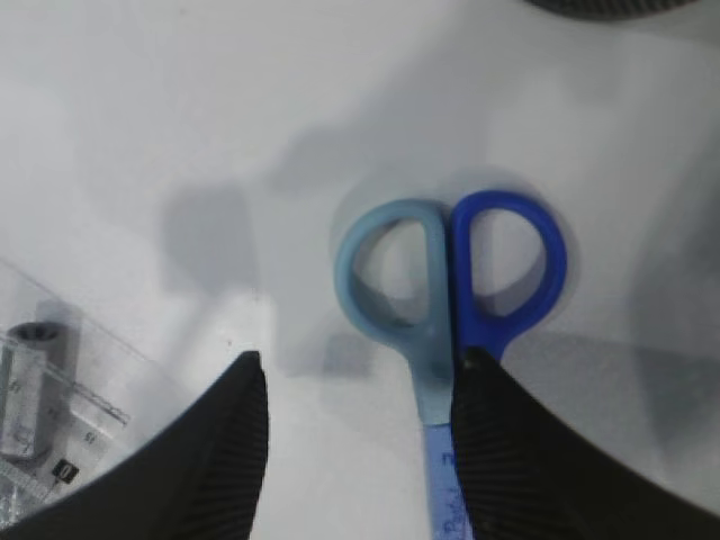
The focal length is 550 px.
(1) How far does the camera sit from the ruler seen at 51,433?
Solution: It's 5.2 in away.
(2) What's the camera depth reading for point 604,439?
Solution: I'd say 5.5 in.
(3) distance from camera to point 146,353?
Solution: It's roughly 5.4 in from the lens.
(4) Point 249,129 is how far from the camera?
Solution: 4.9 in, roughly.
